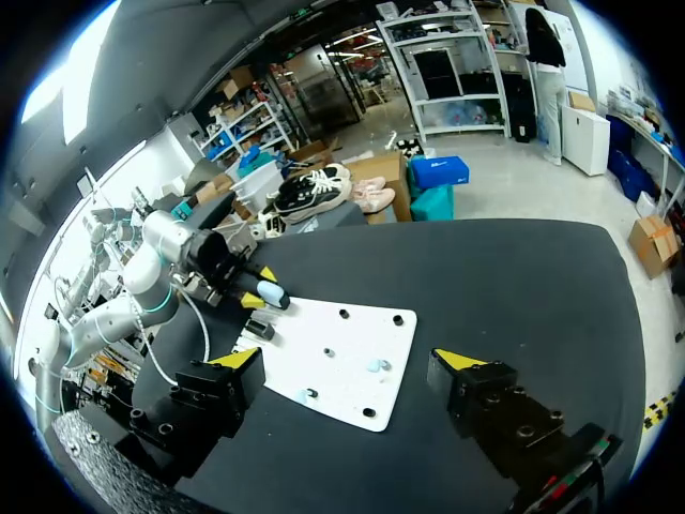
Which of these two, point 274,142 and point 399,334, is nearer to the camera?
point 399,334

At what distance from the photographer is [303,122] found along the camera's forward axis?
3071 millimetres

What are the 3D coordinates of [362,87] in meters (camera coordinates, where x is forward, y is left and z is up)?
(4.080, -0.358, 4.315)

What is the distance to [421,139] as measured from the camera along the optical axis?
2564 mm

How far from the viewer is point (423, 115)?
7.813ft

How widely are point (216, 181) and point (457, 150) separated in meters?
2.684

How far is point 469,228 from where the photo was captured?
0.344 metres

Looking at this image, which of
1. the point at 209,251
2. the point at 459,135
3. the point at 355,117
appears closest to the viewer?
the point at 209,251

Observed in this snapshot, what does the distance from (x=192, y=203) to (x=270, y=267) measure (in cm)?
253.3

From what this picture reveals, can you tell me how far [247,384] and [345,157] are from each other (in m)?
3.310

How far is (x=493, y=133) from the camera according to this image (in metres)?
2.107

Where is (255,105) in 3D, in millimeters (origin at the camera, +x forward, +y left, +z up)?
(2629, 1433, 2552)

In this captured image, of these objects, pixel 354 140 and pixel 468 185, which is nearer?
pixel 468 185

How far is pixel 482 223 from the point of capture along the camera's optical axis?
1.114ft

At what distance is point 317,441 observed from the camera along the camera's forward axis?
21.6cm

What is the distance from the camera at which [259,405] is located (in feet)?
0.909

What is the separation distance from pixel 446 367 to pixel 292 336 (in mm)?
288
